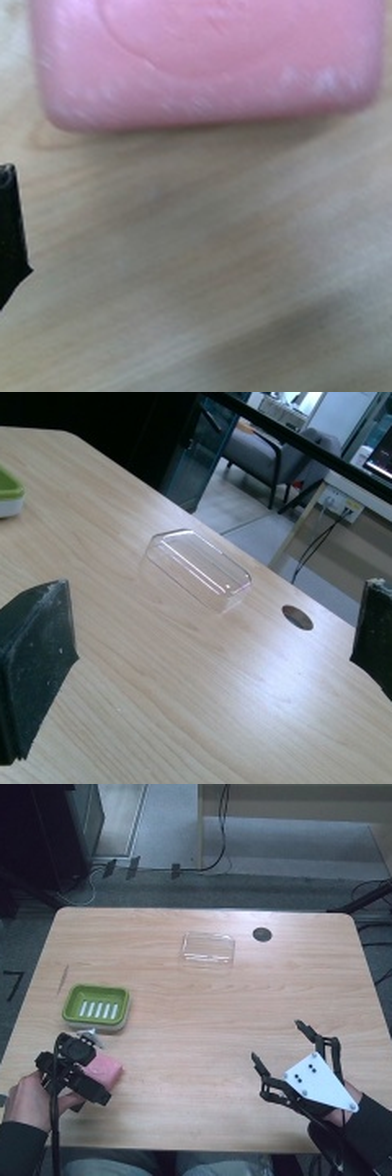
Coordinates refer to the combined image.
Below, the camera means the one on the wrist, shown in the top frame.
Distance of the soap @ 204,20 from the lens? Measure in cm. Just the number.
9.4
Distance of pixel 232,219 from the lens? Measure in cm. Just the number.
13.6
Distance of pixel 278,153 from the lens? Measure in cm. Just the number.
13.1
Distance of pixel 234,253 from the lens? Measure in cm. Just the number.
13.9
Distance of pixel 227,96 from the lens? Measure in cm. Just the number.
9.8
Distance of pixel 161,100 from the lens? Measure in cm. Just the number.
9.9
